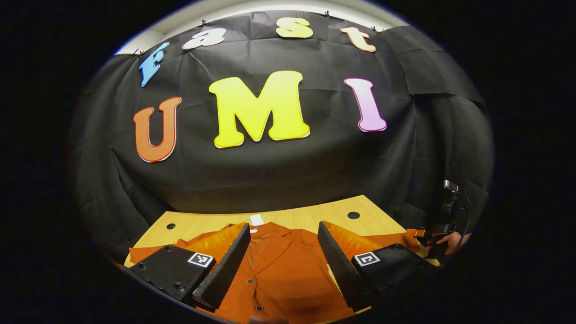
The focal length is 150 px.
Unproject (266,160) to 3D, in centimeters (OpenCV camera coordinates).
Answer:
(-7.5, -1.7, 53.2)

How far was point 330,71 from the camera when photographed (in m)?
0.47

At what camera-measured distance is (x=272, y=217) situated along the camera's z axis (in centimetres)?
58.5

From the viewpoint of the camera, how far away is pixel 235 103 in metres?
0.46

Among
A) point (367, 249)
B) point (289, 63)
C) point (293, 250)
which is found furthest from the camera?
point (289, 63)

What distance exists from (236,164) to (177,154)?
272mm

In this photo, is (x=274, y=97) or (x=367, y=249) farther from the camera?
(x=274, y=97)

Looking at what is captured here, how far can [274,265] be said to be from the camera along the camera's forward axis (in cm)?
30.7

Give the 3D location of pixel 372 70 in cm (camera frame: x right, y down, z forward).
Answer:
(44.3, -55.0, 48.5)

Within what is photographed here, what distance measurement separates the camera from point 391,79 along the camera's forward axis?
1.657 ft

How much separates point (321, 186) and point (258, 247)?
38.0cm

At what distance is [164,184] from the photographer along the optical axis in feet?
1.62

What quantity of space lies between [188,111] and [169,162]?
0.26m

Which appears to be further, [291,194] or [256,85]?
[291,194]

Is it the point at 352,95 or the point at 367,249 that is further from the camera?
the point at 352,95

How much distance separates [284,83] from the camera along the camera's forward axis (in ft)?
1.54

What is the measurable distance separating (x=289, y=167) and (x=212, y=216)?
470mm

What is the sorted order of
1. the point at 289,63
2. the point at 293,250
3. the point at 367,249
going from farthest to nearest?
the point at 289,63 > the point at 293,250 > the point at 367,249

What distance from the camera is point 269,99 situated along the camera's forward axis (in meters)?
0.48

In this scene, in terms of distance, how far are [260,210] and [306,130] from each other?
44.5 cm

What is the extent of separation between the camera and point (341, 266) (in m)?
0.07

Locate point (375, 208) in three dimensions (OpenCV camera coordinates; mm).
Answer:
(413, 229, 554)

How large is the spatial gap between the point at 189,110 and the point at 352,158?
0.72 m
